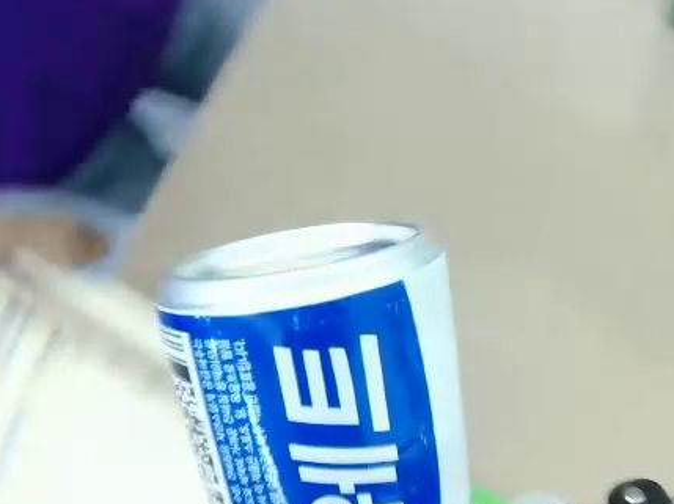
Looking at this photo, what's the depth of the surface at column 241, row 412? 9.0 cm
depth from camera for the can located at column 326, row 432 8.7 cm
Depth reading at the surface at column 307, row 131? 53.1 cm
